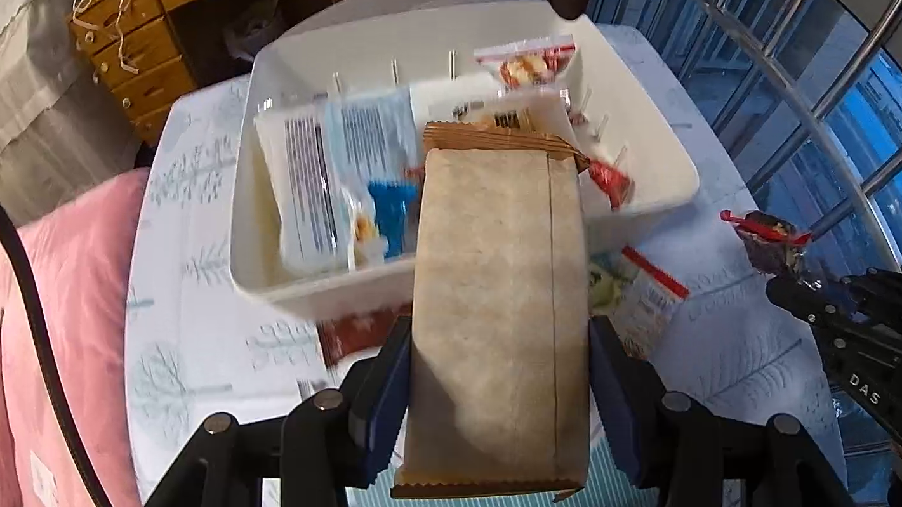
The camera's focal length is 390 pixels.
- the brown snack pack at pixel (499, 325), width
[mm] Reply in plain English.
- Around 52 mm, I'd say.
- Which of these two is further from the camera: the white bin at pixel (658, 153), the brown snack pack at pixel (499, 325)? Reply in plain English.
- It's the white bin.
